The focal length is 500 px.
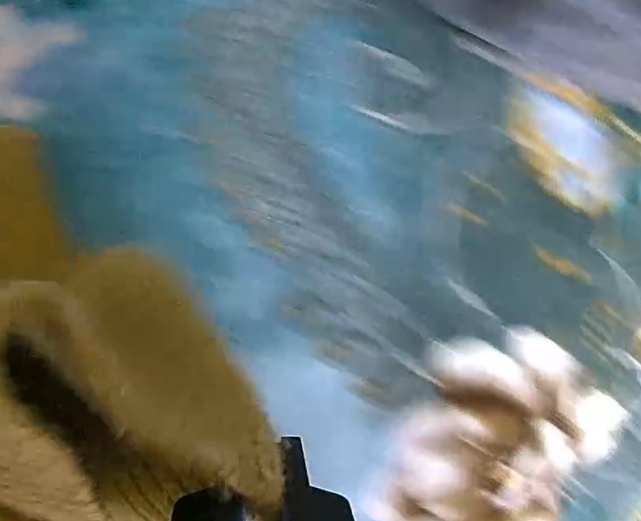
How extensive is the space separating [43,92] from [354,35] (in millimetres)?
162

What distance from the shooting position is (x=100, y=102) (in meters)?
0.226

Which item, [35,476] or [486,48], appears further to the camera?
[486,48]

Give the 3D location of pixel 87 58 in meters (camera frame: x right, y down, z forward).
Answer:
(-0.115, -0.108, 0.222)

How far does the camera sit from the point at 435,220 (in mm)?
225

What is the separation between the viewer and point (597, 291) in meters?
0.222

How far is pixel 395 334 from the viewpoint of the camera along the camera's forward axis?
0.233 meters

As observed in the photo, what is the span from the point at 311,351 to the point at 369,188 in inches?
3.22

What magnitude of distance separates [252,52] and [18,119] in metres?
0.133

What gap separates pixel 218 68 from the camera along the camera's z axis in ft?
0.723

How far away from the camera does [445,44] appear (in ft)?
0.695

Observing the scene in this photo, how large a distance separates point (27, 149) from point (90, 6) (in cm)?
8.4

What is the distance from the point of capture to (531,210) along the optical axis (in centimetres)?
22.0

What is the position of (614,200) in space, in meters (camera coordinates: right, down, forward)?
(0.146, -0.033, 0.215)

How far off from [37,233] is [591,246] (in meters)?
0.278

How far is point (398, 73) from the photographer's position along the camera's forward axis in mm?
216

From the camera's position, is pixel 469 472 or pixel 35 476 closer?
pixel 35 476

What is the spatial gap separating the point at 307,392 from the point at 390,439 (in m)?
0.049

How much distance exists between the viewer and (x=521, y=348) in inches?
8.99

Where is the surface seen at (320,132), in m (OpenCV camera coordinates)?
(0.001, -0.058, 0.223)

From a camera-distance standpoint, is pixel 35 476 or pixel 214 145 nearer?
pixel 35 476
